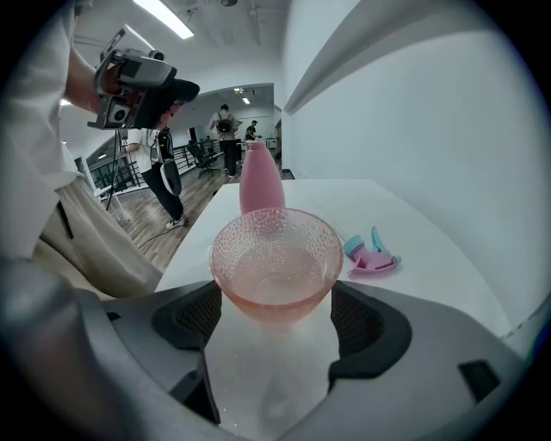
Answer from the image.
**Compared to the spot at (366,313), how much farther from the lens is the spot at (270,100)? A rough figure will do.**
That's about 3.97 metres.

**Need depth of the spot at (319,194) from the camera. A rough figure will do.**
I'd estimate 0.37 metres.

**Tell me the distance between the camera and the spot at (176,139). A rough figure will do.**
The spot at (176,139) sits about 4.01 metres away.

